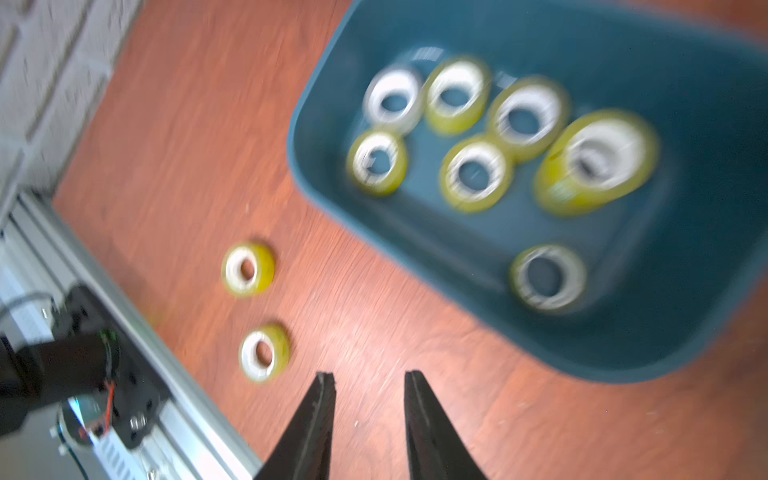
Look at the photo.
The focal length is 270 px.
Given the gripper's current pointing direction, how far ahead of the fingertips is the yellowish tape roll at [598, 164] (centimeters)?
~11 cm
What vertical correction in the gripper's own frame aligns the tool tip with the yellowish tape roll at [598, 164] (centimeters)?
up by 5 cm
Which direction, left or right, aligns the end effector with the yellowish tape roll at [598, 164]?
right
